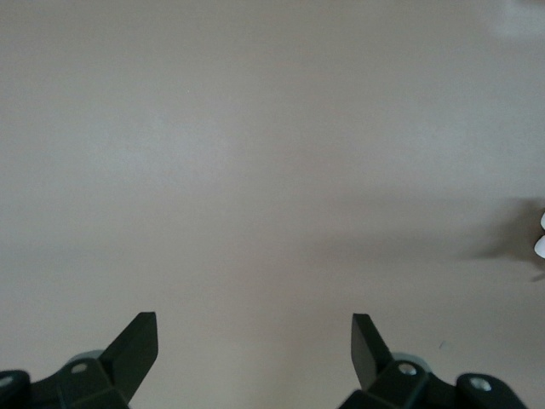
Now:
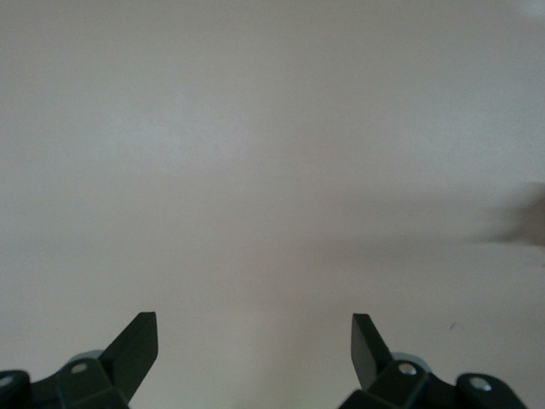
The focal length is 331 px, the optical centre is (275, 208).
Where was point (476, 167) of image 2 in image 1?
[458, 184]
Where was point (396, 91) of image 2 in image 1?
[375, 112]
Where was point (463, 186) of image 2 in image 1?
[446, 203]
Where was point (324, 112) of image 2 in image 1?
[303, 134]
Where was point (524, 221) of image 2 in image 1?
[509, 236]
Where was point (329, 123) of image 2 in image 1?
[310, 145]
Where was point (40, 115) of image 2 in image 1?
[14, 146]
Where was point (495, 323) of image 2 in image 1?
[485, 340]
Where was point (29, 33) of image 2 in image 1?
out of view
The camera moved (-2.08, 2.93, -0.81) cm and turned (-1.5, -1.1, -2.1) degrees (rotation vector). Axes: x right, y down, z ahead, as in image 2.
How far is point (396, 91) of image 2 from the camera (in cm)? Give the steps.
Same point in image 1: (375, 112)
Lens distortion: small
Corrected for the turn = (375, 112) rotated by (1.5, 1.1, 2.1) degrees = (386, 106)
Shift in y = 106 − 91 = 15 px
Pixels from centre = 106 − 208 = -102 px
Depth = (focal length × move down − pixels from centre × move ahead) / shift = (331 × 2.93 − (-102) × (-0.81)) / 15 = (969.83 − 82.62) / 15 = 887.21 / 15 = 59.1 cm
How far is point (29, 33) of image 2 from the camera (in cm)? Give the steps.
Same point in image 1: out of view, so can't triangulate
Depth ≈ 59.5 cm
